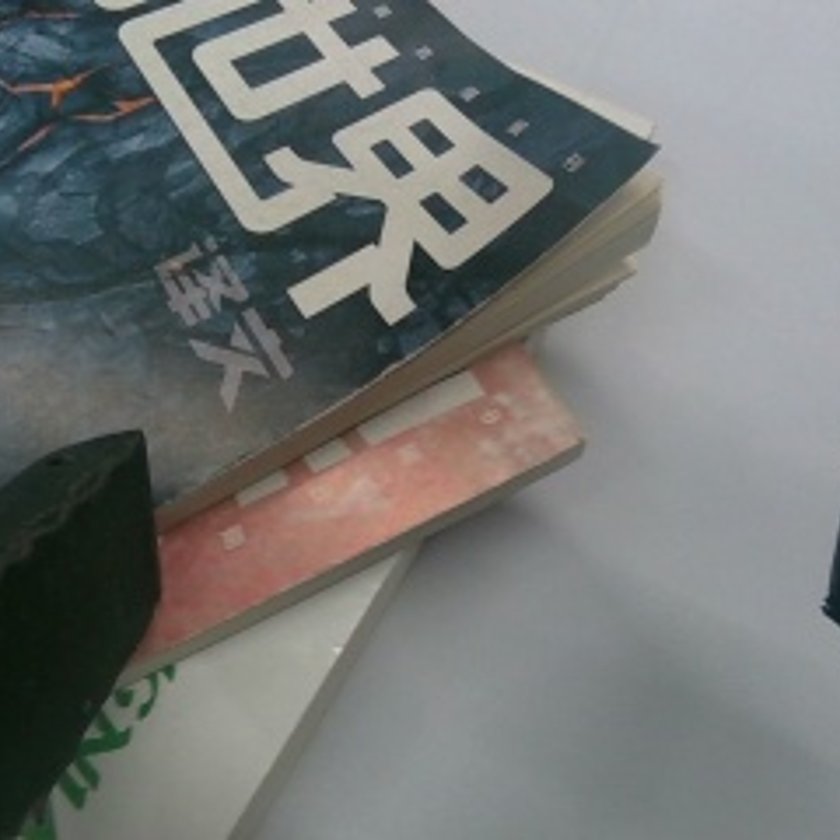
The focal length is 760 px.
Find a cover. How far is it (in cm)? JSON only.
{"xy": [75, 218], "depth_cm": 10.7}
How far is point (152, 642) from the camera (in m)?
0.095
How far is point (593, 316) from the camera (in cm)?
15.1
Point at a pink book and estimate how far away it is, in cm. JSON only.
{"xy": [481, 432], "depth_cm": 10.9}
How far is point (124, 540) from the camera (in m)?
0.077
